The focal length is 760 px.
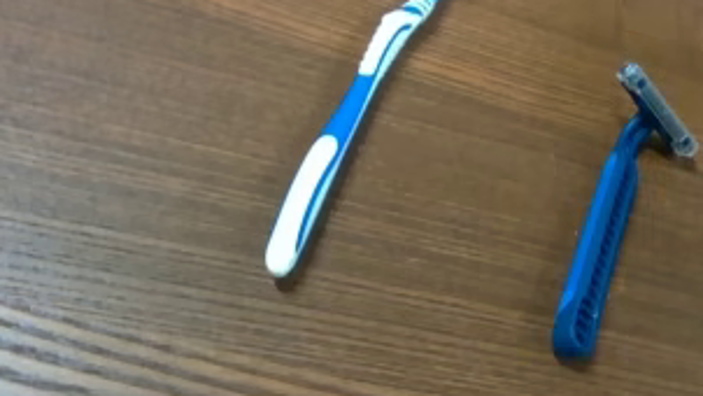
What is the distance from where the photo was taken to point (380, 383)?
0.207 metres

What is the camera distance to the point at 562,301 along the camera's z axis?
0.220 metres

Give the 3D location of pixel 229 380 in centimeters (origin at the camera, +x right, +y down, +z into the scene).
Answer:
(-3.1, 4.8, 20.1)

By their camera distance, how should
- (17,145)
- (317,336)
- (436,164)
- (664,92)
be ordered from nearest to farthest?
(317,336)
(17,145)
(436,164)
(664,92)

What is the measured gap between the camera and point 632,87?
0.265m

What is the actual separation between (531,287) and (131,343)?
0.116 meters

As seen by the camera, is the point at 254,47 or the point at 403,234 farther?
the point at 254,47

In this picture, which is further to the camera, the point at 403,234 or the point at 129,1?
the point at 129,1

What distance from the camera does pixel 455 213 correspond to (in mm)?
244

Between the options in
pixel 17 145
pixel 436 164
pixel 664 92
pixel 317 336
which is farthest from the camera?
pixel 664 92

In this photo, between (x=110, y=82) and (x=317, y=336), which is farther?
(x=110, y=82)

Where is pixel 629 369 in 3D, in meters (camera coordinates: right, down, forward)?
(0.086, 0.053, 0.221)

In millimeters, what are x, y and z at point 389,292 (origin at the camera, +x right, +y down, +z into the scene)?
(12, 28, 223)

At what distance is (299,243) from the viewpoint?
21.8cm

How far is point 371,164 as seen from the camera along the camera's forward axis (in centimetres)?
25.0

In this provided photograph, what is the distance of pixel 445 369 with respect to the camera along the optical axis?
212mm

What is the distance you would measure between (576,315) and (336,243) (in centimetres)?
7.5

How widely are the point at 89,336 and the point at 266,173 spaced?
0.070 m

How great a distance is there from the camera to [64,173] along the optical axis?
23.0 centimetres

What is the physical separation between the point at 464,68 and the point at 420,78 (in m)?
0.019

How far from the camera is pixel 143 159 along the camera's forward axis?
237 millimetres

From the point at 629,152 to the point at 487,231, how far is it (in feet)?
0.208

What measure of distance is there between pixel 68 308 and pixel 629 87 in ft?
0.638
